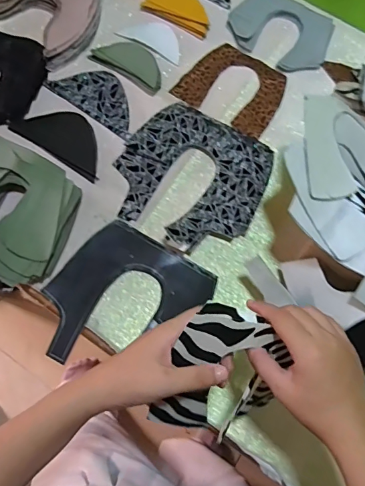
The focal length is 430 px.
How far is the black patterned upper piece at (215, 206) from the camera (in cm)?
57.6
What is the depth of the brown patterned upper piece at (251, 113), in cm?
64.3
